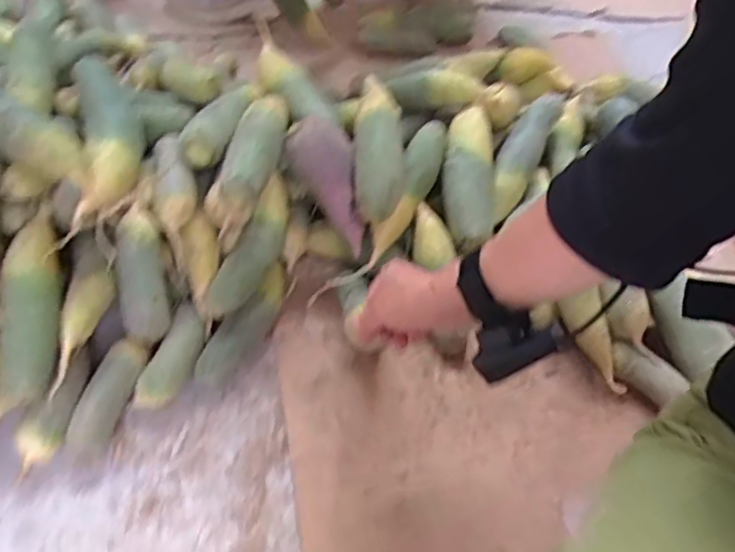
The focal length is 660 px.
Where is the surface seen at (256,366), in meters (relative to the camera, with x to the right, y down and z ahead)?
(-0.131, 0.107, 0.775)

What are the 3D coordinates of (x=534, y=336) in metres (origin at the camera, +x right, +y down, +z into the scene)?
(0.129, 0.047, 0.506)

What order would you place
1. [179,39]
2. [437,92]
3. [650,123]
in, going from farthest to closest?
[179,39]
[437,92]
[650,123]

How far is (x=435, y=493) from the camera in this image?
0.687m

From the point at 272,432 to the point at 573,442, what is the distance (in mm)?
335

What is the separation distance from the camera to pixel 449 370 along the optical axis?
78.8 cm

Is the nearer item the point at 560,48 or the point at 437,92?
the point at 437,92

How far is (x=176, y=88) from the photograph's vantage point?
0.926 m

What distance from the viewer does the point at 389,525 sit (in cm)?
66.6

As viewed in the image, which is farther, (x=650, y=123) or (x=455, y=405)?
(x=455, y=405)

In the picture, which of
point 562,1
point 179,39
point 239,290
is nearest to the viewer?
point 239,290

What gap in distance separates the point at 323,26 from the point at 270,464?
2.620ft

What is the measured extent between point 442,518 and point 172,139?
21.56 inches

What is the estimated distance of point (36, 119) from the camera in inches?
27.51

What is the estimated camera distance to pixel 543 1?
4.566 ft

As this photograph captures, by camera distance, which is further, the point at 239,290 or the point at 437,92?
the point at 437,92

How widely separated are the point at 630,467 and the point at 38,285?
1.991 feet

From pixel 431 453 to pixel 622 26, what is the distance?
42.77 inches

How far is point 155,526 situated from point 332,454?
0.632ft

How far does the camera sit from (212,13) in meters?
1.269

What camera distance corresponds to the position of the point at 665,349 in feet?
2.539

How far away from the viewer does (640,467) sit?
1.179ft

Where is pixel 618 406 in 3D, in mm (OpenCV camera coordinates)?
(289, 150, 755)
